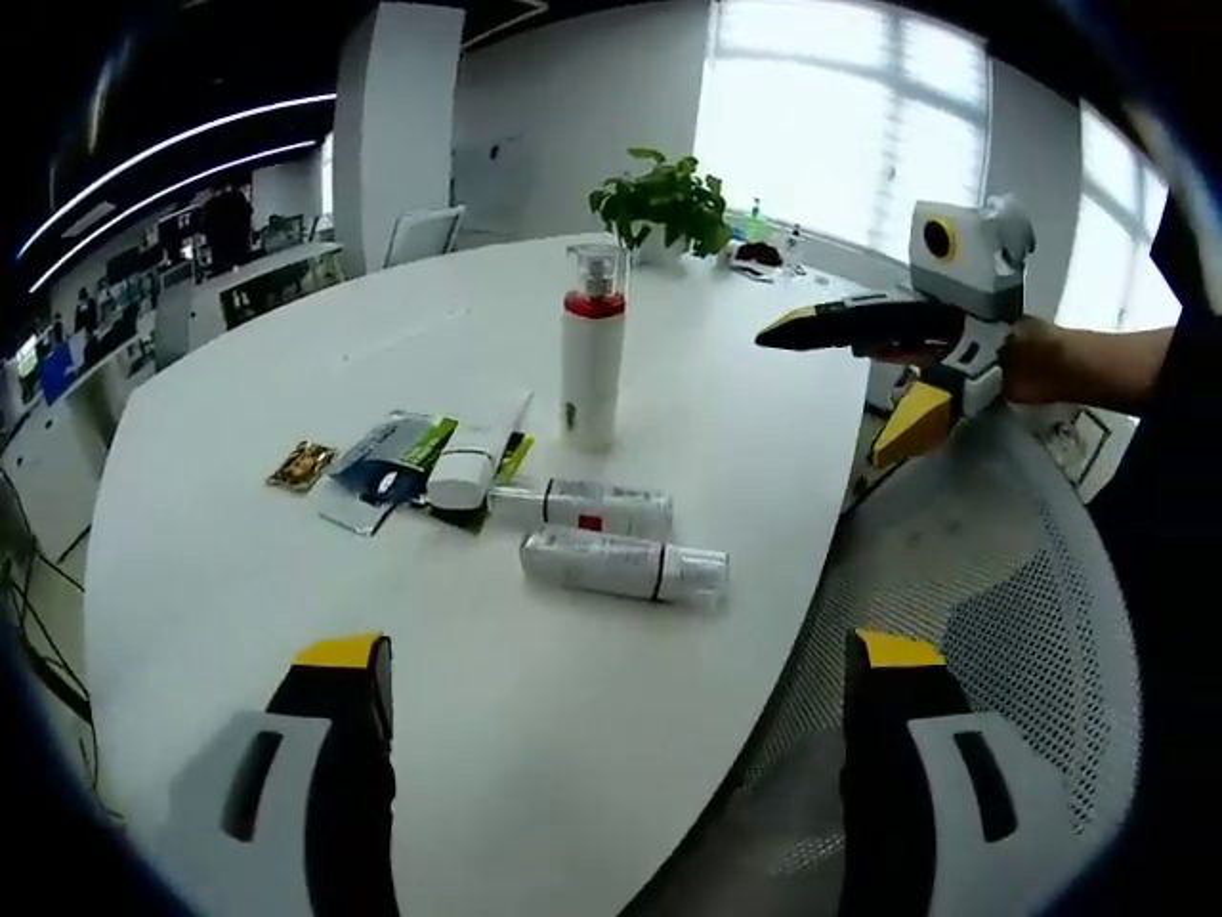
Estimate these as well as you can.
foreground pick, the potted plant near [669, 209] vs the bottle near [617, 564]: the bottle
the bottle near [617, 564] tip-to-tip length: 12cm
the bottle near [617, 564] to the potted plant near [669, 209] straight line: 93cm
